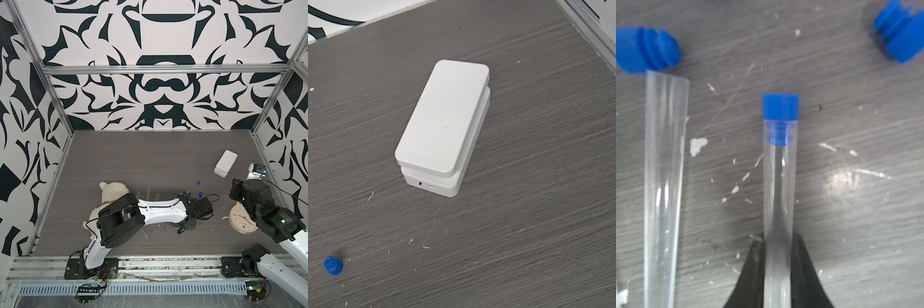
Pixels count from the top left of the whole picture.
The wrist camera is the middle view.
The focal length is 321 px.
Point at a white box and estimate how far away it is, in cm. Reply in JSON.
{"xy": [441, 126], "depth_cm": 34.3}
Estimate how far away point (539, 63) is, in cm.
43.8
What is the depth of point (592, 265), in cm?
29.7
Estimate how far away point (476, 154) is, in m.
0.38
